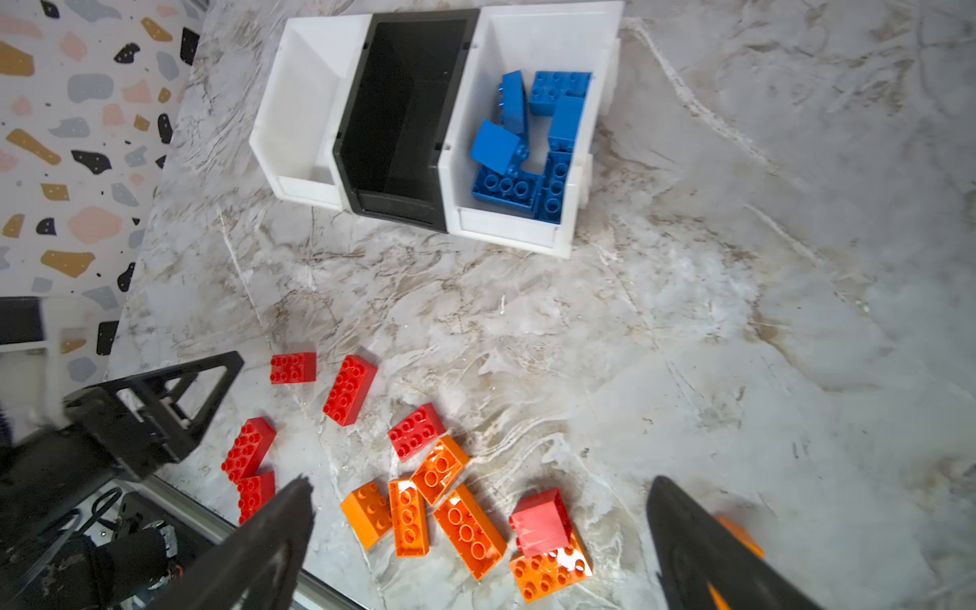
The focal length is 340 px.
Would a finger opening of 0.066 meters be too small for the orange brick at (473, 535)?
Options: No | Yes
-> No
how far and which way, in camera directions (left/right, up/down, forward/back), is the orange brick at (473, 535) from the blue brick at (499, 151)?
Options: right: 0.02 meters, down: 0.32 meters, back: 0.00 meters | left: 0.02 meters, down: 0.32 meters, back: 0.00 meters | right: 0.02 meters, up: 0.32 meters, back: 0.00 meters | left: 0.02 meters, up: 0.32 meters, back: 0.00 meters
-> left: 0.02 meters, down: 0.32 meters, back: 0.00 meters
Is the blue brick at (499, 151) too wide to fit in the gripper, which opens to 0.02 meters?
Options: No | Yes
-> Yes
